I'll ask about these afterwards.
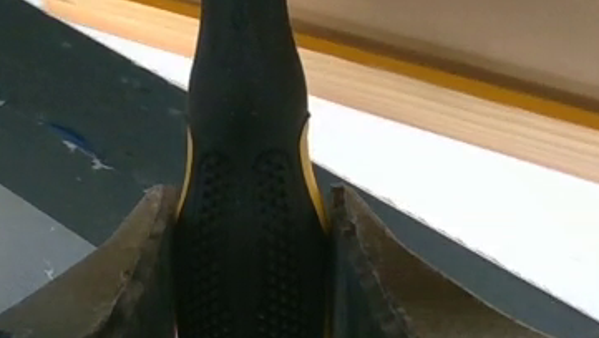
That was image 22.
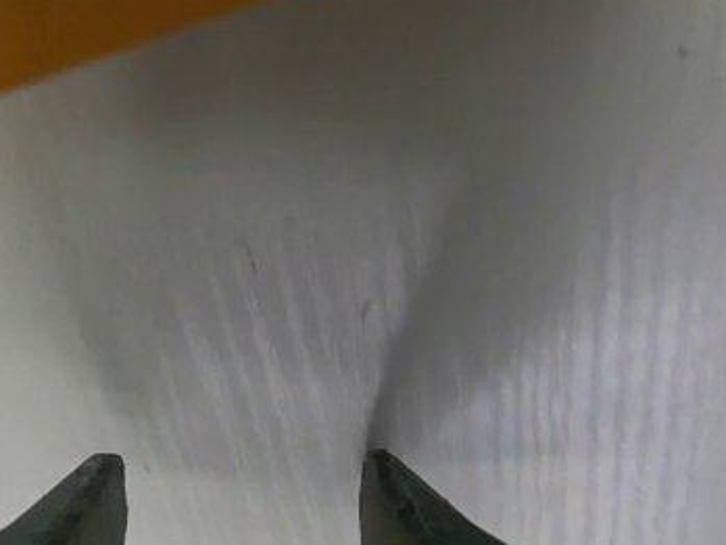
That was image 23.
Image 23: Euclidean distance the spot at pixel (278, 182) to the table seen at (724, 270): 0.06 m.
